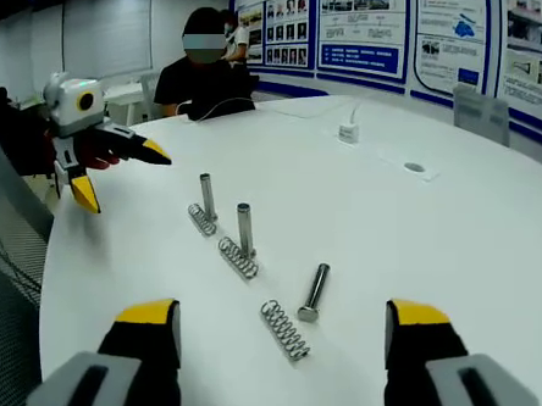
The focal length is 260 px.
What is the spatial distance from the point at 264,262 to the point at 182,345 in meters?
0.111

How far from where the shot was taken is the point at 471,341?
5.57 inches

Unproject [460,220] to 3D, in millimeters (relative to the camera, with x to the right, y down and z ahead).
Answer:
(258, 29, 283)

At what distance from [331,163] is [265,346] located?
0.340 metres

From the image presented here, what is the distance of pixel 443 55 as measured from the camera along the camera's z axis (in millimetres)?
1432

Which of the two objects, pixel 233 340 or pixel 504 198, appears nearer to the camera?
pixel 233 340

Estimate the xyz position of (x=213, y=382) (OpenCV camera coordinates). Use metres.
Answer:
(-0.041, 0.123, 0.142)

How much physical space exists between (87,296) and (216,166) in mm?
301

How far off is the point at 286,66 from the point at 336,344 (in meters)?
3.426

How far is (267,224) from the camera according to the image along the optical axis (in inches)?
11.61

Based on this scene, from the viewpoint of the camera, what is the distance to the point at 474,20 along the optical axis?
1065mm

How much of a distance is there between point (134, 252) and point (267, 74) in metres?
3.671

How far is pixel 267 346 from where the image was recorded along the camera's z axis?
6.61 inches

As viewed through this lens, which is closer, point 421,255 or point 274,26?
point 421,255

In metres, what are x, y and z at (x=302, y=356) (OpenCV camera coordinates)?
(0.020, 0.109, 0.158)

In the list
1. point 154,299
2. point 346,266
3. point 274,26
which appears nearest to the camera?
point 154,299

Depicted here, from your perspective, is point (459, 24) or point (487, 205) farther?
point (459, 24)

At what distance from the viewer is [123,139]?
276mm

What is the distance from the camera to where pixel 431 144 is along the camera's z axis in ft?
1.804

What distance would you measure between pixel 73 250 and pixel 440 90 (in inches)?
90.50

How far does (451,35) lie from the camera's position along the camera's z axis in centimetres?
129.5

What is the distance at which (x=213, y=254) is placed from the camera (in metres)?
0.253

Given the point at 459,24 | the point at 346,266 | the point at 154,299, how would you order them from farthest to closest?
1. the point at 459,24
2. the point at 346,266
3. the point at 154,299
